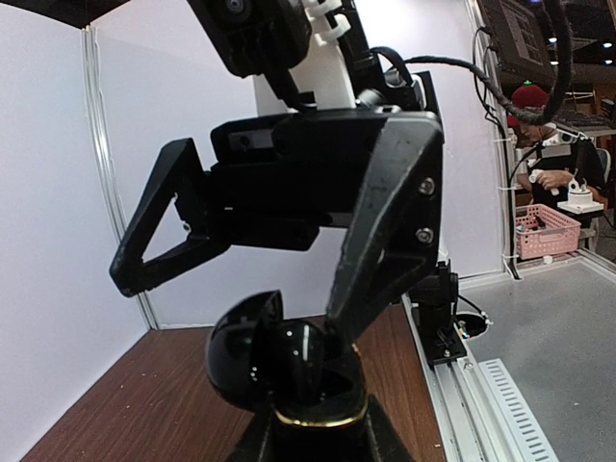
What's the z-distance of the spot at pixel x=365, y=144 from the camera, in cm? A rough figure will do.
about 12 cm
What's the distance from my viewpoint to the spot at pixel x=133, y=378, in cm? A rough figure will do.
about 59 cm
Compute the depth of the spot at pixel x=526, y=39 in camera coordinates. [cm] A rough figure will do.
about 53 cm
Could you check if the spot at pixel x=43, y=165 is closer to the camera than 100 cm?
yep
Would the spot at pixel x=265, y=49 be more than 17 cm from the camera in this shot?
nope
